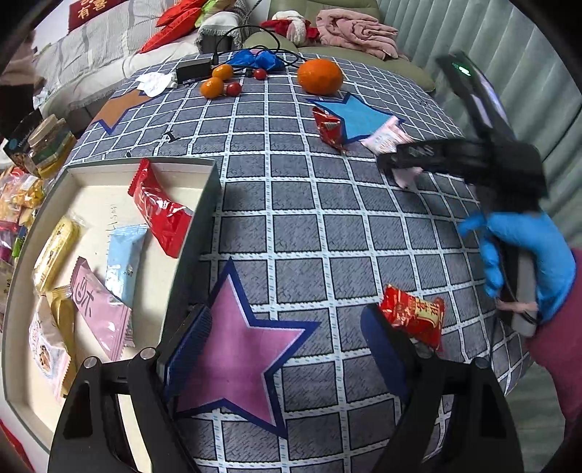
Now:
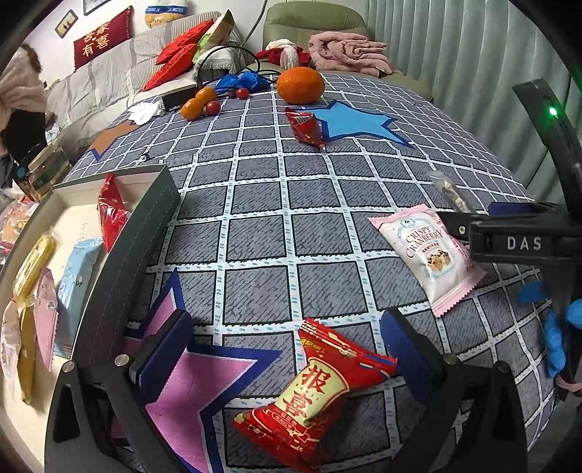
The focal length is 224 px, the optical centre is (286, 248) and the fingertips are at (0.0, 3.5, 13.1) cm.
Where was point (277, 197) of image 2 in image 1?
[309, 197]
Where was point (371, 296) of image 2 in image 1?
[379, 284]
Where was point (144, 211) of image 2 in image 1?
[201, 207]
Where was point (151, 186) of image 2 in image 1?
[206, 182]
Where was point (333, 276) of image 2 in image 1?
[354, 268]
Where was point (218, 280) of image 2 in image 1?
[269, 268]
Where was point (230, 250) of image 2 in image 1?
[277, 243]
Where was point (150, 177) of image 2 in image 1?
[194, 168]
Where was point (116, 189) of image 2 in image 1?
[154, 176]
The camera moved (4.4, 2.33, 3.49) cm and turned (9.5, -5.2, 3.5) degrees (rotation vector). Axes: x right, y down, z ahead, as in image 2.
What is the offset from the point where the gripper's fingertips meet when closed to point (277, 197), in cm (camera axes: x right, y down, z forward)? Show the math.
Match in image 1: (309, 197)
Lens distortion: small
With the camera's turn undone = (309, 197) rotated by (-9.5, 5.2, -3.5) degrees = (327, 233)
Parallax in x = 327 - 277 = 50 px
Pixels from centre = 327 - 286 = 41 px
Depth = (focal length * move right - pixels from centre * move ahead) / parallax = (224 * 4.4 - 41 * 3.49) / 50 = (985.6 - 143.09) / 50 = 842.51 / 50 = 16.9 cm
Right of the camera = (x - centre x) * depth / focal length = (277 - 286) * 16.9 / 224 = -0.7 cm
Down from the camera = (y - centre y) * depth / focal length = (197 - 248) * 16.9 / 224 = -3.8 cm
From the fingertips = (right, down, depth) - fingertips = (-0.7, -3.8, 16.9) - (0.0, 3.5, 13.1) = (-0.7, -7.3, 3.8) cm
Is that point where the fingertips would close? no
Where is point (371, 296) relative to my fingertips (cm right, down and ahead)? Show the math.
Match in image 1: (379, 284)
Lens distortion: too large to triangulate
Depth ~ 11.9 cm
Right of the camera ~ 4.8 cm
Down from the camera ~ 2.7 cm
From the fingertips = (right, down, depth) - fingertips = (4.8, 2.7, 11.9) - (0.0, 3.5, 13.1) = (4.8, -0.8, -1.2) cm
Is that point where the fingertips would close? maybe
